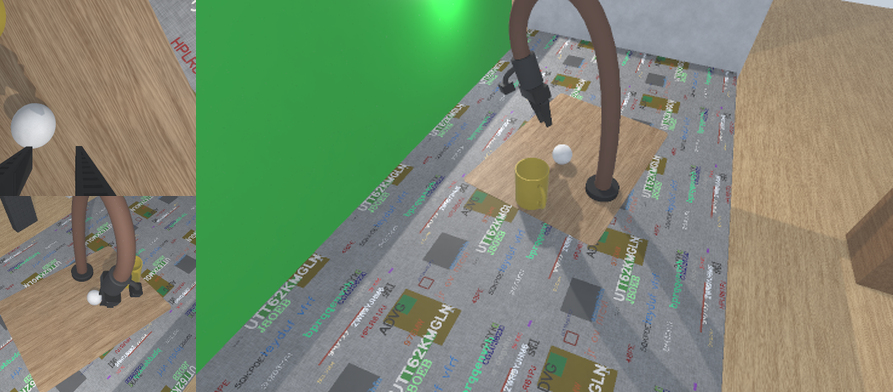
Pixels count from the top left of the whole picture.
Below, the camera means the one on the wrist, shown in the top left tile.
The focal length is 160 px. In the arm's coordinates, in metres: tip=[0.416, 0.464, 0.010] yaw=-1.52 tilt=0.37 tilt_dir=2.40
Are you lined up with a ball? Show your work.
Ball: pixel (33, 125)
Spot straight below the gripper: (83, 104)
Offset right in the image ≈ -0.049 m
Offset up in the image ≈ -0.010 m
Image right, in the arm's axes = (cos(yaw), sin(yaw)) = (cos(-1.52), sin(-1.52)) = (0.051, -0.999)
Image up, in the arm's axes = (-sin(yaw), cos(yaw)) = (0.999, 0.051)
Move = offset right × image right + offset up × image up = -0.049 × (0.051, -0.999) + (-0.010) × (0.999, 0.051) = (-0.012, 0.048) m
Target = tip + move = (0.416, 0.464) + (-0.012, 0.048) = (0.404, 0.512) m
Distance to move = √((-0.012)² + 0.048²) = 0.049 m
Lined up (within 0.02 m)? 0.049 ≥ 0.02, so no
